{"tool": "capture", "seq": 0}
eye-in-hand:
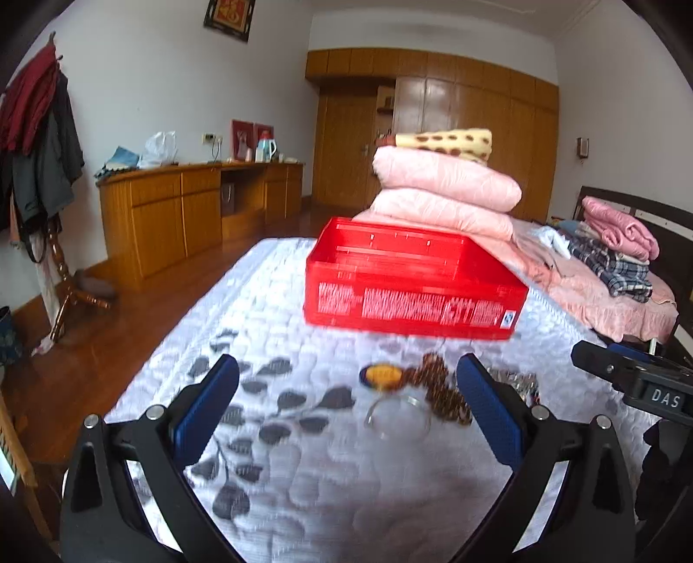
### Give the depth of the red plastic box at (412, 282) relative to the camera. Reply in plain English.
The depth is 0.244m.

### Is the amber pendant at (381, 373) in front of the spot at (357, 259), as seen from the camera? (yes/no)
yes

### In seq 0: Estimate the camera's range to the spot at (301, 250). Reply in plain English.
About 0.481m.

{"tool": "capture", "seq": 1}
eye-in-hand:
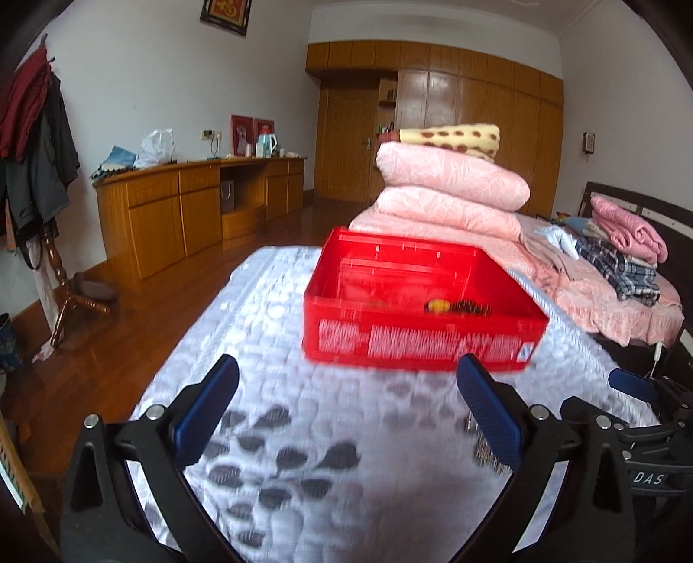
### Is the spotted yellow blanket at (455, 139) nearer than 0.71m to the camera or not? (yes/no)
no

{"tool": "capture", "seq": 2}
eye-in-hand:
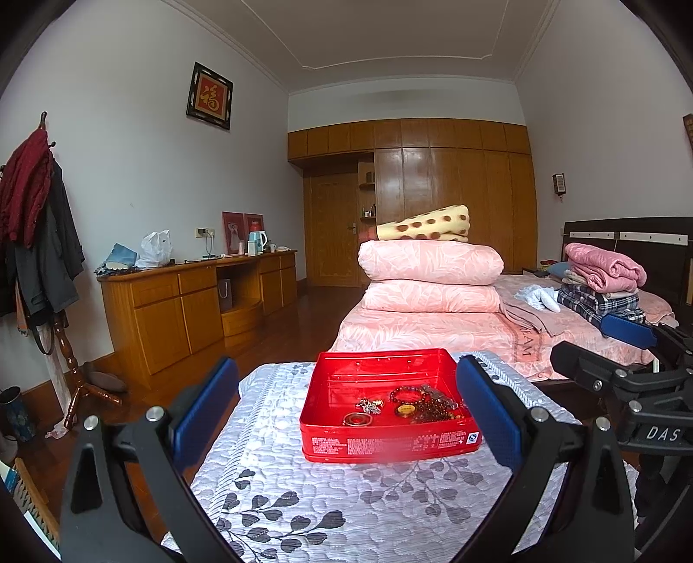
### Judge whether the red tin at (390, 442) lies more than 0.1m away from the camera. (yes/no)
yes

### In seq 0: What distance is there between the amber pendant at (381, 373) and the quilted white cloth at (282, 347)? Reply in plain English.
That's roughly 0.093m.

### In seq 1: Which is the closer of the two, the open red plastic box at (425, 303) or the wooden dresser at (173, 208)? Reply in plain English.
The open red plastic box, by the look of it.

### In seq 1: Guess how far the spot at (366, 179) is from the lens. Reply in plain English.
Approximately 3.846m.

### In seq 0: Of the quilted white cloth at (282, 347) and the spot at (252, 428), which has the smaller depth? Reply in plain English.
The spot at (252, 428), by the look of it.

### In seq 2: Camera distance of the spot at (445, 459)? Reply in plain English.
0.282m, roughly.

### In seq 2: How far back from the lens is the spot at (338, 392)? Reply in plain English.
I'd estimate 0.473m.

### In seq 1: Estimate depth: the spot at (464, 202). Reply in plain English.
Looks like 0.962m.

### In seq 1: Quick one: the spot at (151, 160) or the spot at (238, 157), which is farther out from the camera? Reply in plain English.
My answer is the spot at (238, 157).

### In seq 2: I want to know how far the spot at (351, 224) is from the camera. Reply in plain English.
It's roughly 4.169m from the lens.

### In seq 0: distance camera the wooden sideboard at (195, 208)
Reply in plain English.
Around 1.490m.

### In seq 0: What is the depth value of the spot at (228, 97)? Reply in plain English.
It's 1.907m away.

